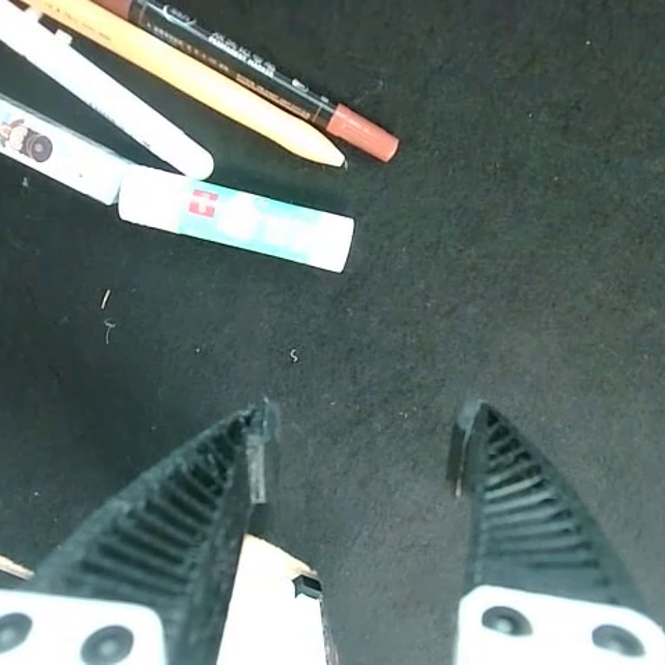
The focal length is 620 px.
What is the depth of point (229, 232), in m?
0.224
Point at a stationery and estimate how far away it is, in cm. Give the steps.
Position in the image: (123, 108)
Edges: (73, 95), (95, 65)
Size in the image = sqrt((95 - 73)^2 + (95 - 65)^2) = 37 px
True size ≈ 1.3 cm
Distance = focal length * true size / size in the image = 620 * 1.3 / 37 = 21.8 cm
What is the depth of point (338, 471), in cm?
26.8
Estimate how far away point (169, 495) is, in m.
0.103
